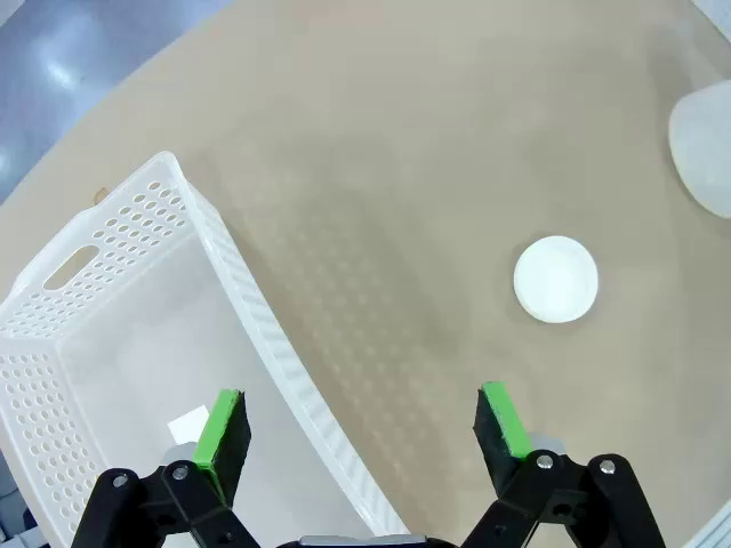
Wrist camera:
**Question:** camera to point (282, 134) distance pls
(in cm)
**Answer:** 27.7 cm

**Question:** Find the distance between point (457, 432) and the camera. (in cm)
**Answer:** 24.1 cm

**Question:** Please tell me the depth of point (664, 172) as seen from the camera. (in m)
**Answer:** 0.247 m

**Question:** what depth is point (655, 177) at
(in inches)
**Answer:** 9.7 in

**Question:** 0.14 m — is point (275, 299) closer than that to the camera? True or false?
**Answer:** false

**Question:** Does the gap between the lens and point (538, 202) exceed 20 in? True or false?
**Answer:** false

